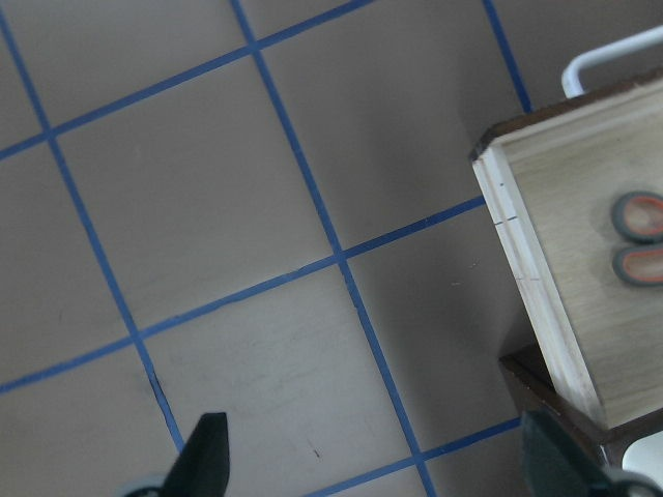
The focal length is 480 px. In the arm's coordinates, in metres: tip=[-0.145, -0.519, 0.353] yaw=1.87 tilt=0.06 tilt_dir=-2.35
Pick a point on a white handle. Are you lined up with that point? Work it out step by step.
White handle: at (643, 40)
Going straight down, the gripper lands at: (355, 285)
Offset right in the picture ≈ 0.222 m
Offset up in the picture ≈ 0.207 m
Picture right, in the arm's axes = (cos(yaw), sin(yaw)) = (cos(1.87), sin(1.87)) = (-0.295, 0.956)
Picture up, in the arm's axes = (-sin(yaw), cos(yaw)) = (-0.956, -0.295)
Move = offset right * picture right + offset up * picture up = 0.222 * (-0.295, 0.956) + 0.207 * (-0.956, -0.295) = (-0.263, 0.151) m
Goal = tip + move = (-0.145, -0.519) + (-0.263, 0.151) = (-0.408, -0.368) m
Distance to move = sqrt((-0.263)^2 + 0.151^2) = 0.303 m
Lined up (within 0.02 m)? 0.303 >= 0.02, so no
